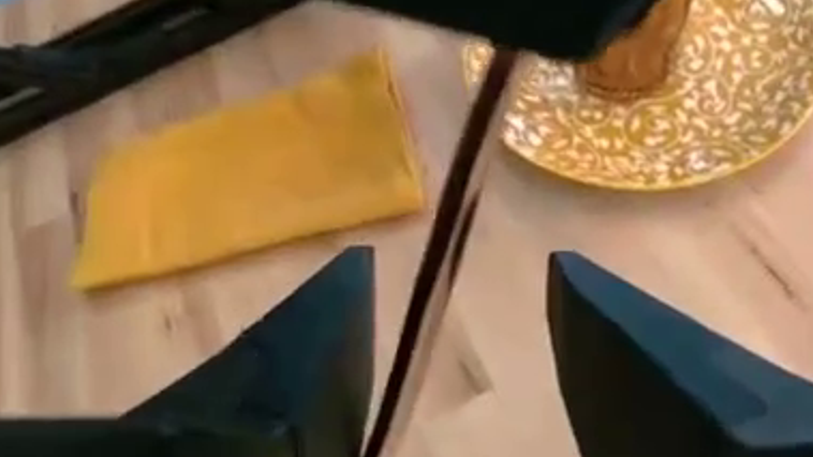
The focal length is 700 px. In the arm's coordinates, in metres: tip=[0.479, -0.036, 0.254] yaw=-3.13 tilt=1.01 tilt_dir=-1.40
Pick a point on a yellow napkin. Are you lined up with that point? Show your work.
Yellow napkin: at (288, 168)
Where the gripper would land, going straight down: (467, 279)
Gap right in the picture ≈ -0.148 m
Gap up in the picture ≈ 0.213 m
Picture right, in the arm's axes = (cos(yaw), sin(yaw)) = (cos(-3.13), sin(-3.13)) = (-1.000, -0.012)
Picture up, in the arm's axes = (-sin(yaw), cos(yaw)) = (0.012, -1.000)
Move = gap right · picture right + gap up · picture up = -0.148 · (-1.000, -0.012) + 0.213 · (0.012, -1.000) = (0.151, -0.211) m
New position = tip + move = (0.479, -0.036) + (0.151, -0.211) = (0.630, -0.247) m
Length of the move = √(0.151² + (-0.211)²) = 0.259 m
Lined up (within 0.02 m)? 0.259 ≥ 0.02, so no
